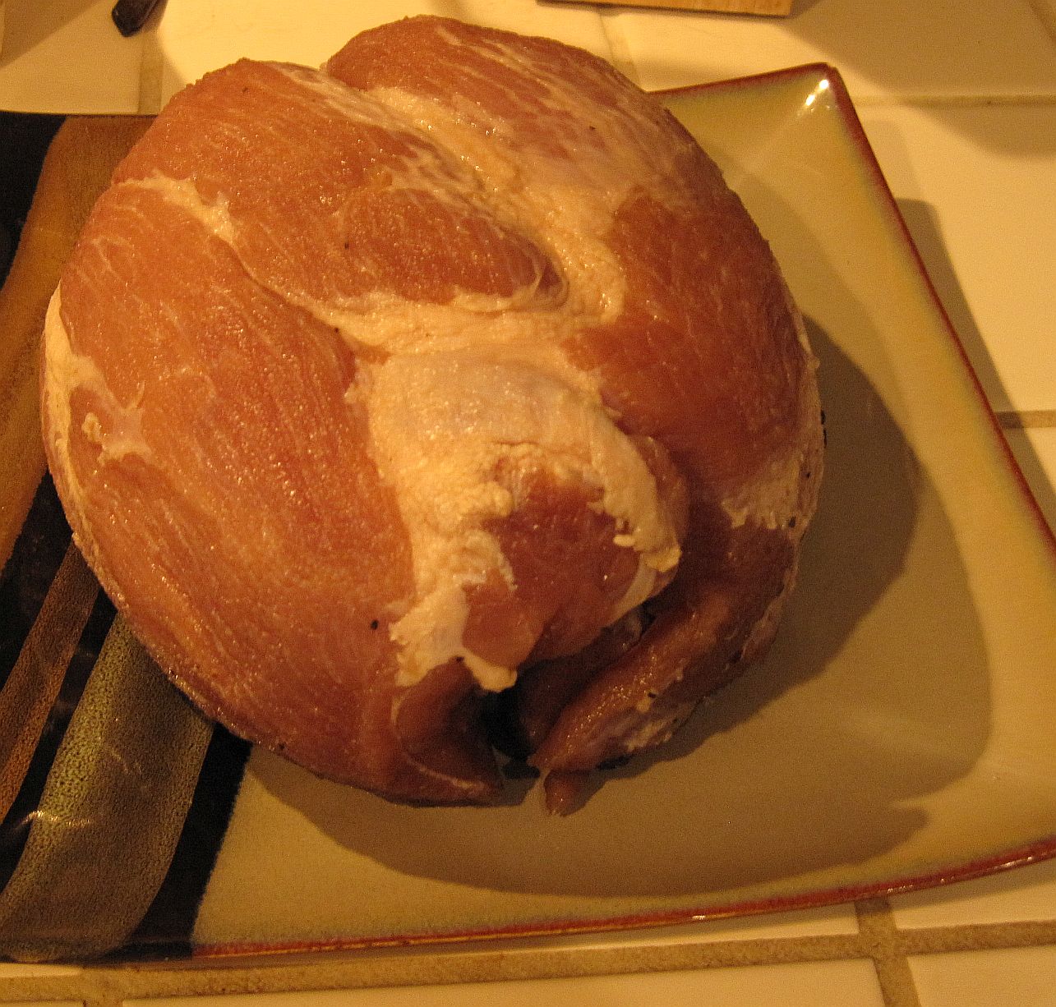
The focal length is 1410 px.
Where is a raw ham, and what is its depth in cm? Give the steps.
Pixel: (434, 410)
Edge pixels: (149, 131), (713, 688)
Apparent size = sqrt((713 - 149)**2 + (688 - 131)**2) = 793 px
Real size ~ 19.0 cm
Depth = focal length * real size / apparent size = 1410 * 19.0 / 793 = 33.8 cm
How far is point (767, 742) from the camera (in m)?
0.394
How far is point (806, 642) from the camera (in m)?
0.410
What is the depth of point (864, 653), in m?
0.407
